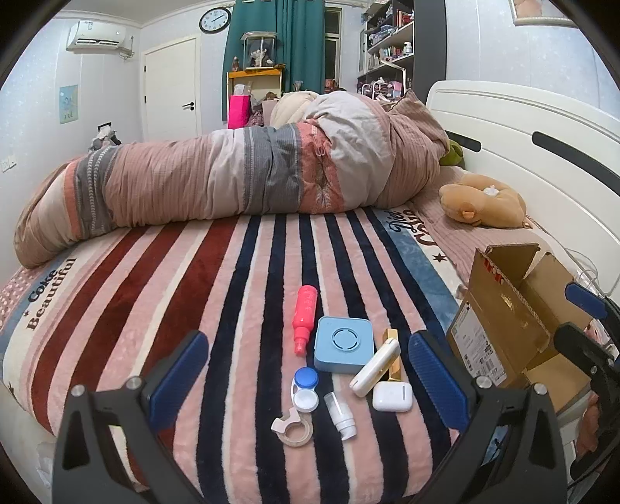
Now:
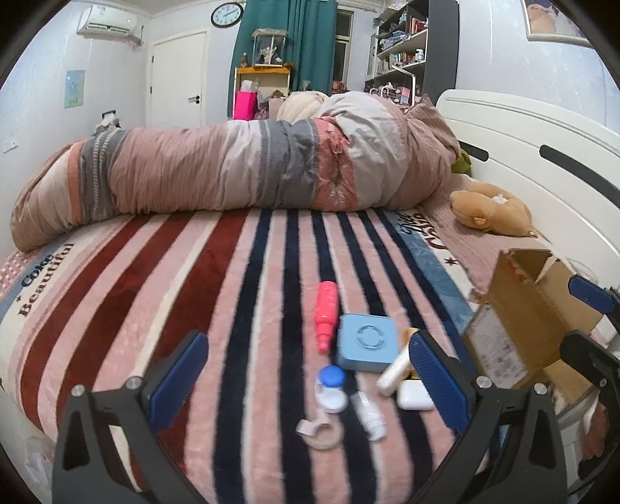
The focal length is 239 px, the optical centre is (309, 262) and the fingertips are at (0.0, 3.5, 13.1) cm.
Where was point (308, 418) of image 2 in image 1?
[283, 417]
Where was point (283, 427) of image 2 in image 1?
[258, 425]
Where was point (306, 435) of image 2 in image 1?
[280, 433]
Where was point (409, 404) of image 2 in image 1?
[383, 405]
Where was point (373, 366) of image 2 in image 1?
[347, 368]
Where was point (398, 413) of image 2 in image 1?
[371, 413]
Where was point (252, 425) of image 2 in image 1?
[232, 423]
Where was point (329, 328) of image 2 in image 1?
[306, 331]
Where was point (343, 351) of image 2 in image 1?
[317, 353]
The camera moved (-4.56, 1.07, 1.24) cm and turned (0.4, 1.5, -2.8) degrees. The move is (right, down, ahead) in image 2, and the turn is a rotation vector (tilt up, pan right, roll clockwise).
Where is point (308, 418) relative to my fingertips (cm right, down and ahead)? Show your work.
Match in image 1: (283, 417)
Lens distortion: too large to triangulate
Depth by eye ≈ 22.6 cm
Right of the camera ≈ -0.1 cm
Down from the camera ≈ 17.5 cm
From the fingertips = (right, down, depth) - fingertips = (-0.1, 17.5, 22.6) - (0.0, 3.5, 13.1) = (-0.1, 14.0, 9.5) cm
Between the fingers? no
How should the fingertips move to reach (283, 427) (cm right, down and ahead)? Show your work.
Match in image 1: (258, 425)
Lens distortion: too large to triangulate
Depth by eye ≈ 21.3 cm
Right of the camera ≈ -2.9 cm
Down from the camera ≈ 18.0 cm
From the fingertips = (right, down, depth) - fingertips = (-2.9, 18.0, 21.3) - (0.0, 3.5, 13.1) = (-2.9, 14.5, 8.2) cm
Between the fingers? no
